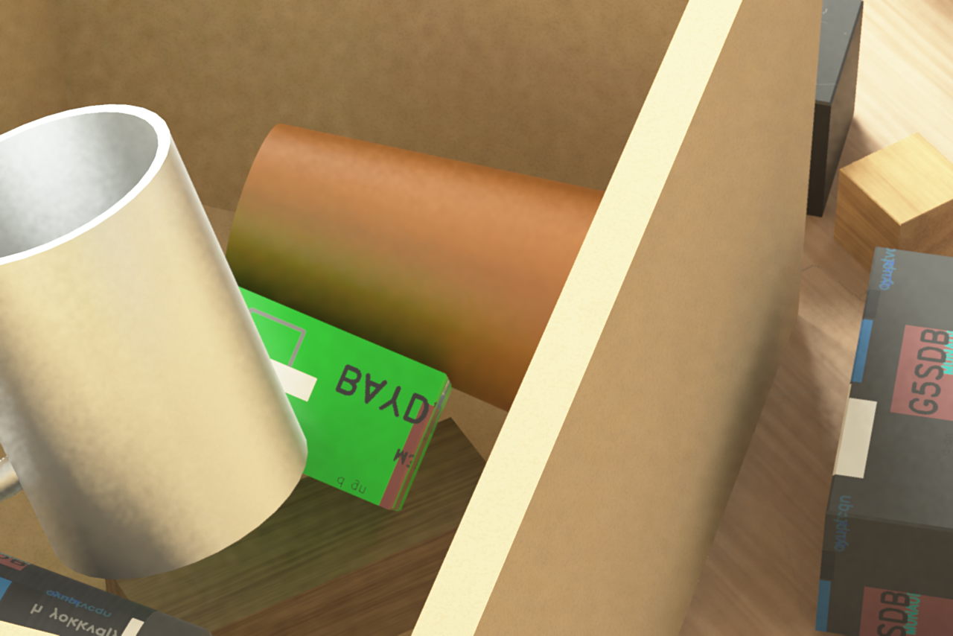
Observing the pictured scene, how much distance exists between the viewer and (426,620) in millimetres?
875

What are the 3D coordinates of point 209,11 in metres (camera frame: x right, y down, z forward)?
(-0.084, -0.097, 1.225)

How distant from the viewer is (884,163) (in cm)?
125.8

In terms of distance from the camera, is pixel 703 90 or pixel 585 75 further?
pixel 585 75

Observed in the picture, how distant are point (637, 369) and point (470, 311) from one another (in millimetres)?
113

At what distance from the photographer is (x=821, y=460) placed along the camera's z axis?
1.209m

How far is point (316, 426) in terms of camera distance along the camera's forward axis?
1.075 meters

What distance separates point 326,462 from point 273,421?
5.8cm

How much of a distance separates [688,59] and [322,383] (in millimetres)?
146

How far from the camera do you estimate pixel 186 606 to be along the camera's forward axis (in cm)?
111.5

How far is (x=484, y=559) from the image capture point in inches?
34.96

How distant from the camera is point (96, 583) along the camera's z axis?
1.171m

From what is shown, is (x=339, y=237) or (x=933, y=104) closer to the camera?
(x=339, y=237)

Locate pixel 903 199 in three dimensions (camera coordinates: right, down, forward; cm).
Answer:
(13.7, -3.8, 124.6)

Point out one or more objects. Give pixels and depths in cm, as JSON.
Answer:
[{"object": "block", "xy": [896, 202], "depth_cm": 124.5}]

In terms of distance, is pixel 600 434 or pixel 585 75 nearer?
pixel 600 434

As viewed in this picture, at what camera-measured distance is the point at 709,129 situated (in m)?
1.023

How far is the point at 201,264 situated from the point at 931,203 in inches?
13.12
